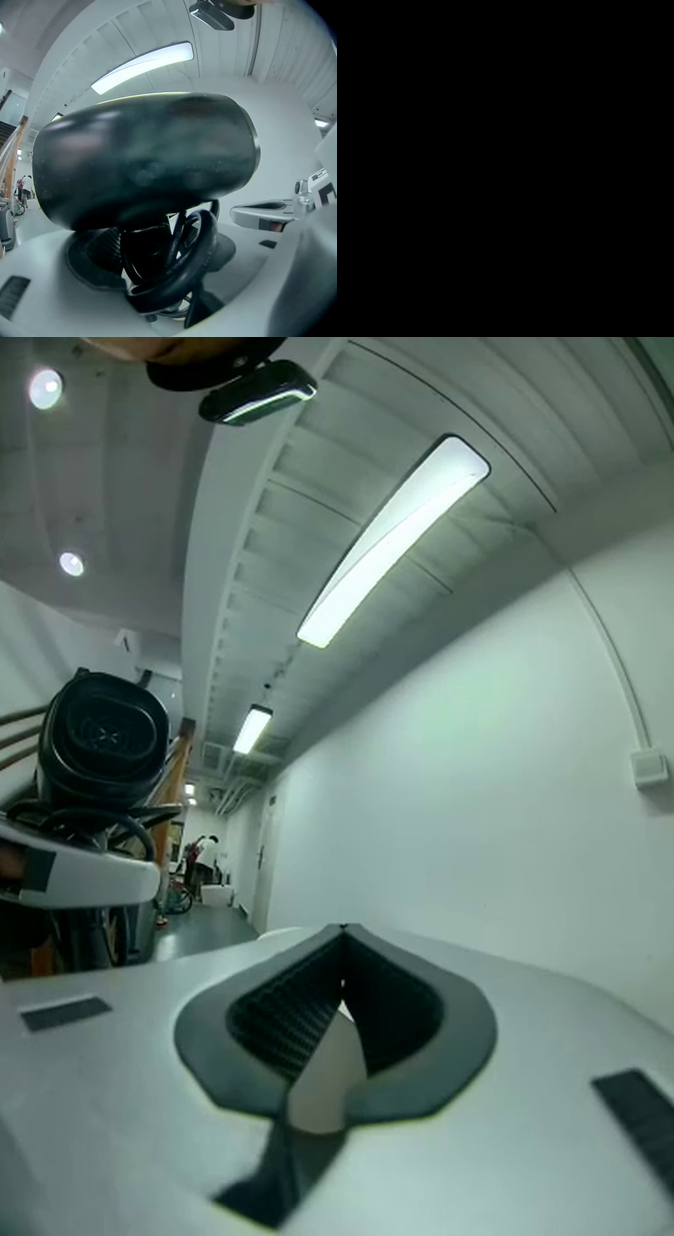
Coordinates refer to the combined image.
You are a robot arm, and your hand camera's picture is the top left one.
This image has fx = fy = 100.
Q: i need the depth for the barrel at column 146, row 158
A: Around 5.7 centimeters.
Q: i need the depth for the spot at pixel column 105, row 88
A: Around 87.3 centimeters.
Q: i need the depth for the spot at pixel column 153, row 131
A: Around 5.7 centimeters.
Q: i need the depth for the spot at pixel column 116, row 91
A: Around 126.3 centimeters.
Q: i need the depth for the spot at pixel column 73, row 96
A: Around 104.3 centimeters.
